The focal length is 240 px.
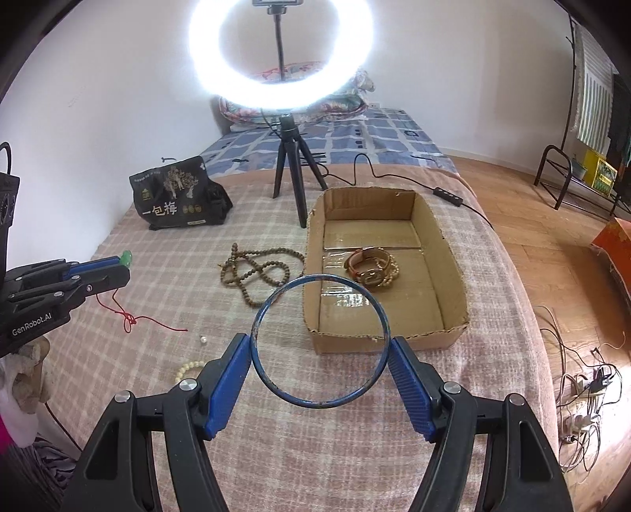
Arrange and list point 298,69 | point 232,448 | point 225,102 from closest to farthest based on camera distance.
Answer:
point 232,448, point 298,69, point 225,102

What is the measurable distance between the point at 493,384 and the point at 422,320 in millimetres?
127

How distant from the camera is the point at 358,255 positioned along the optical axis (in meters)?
0.337

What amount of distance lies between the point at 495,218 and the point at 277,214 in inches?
41.84

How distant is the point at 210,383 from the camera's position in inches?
2.86

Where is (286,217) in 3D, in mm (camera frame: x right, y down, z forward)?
(-59, -107, 451)

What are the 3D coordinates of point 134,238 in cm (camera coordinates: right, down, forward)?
(-46.2, -9.0, 47.9)

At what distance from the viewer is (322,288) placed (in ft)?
1.060

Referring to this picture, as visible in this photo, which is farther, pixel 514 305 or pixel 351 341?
pixel 514 305

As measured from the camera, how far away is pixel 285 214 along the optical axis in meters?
0.458

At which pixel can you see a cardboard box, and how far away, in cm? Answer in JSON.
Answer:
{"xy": [453, 275], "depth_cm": 25.7}

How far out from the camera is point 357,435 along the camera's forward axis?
20.1 cm

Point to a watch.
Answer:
[368,271]

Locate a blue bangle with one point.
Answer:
[275, 387]

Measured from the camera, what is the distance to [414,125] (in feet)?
3.146

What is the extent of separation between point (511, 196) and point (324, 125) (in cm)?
116.0

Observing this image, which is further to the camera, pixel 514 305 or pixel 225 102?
pixel 225 102

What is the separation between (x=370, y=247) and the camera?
336 millimetres

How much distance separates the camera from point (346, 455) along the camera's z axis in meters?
0.188

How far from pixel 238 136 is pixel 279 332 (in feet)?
3.584
